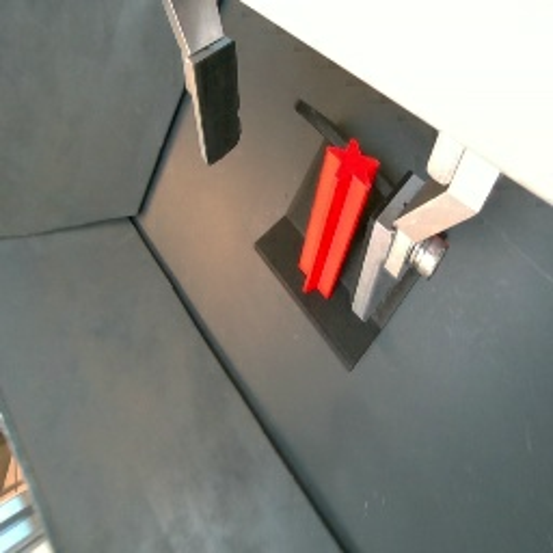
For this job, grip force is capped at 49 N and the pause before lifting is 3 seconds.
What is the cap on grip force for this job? 49 N
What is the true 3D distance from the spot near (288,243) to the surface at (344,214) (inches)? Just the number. 3.4
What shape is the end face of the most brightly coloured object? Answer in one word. Star
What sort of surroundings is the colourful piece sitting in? Plain dark grey panels
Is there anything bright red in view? Yes, there is.
